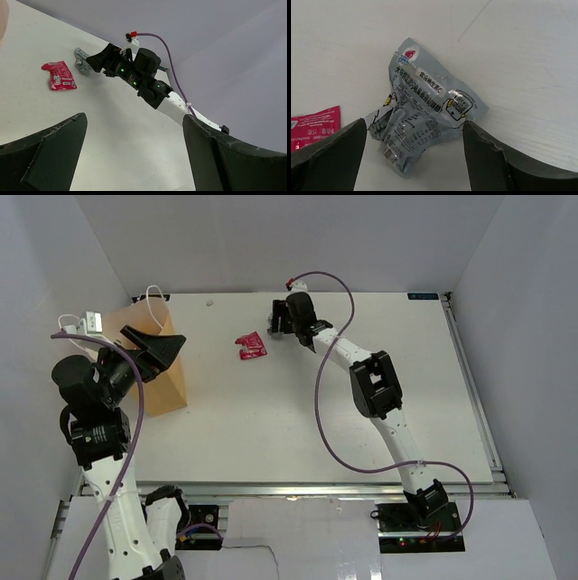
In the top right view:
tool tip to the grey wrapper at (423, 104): 37 millimeters
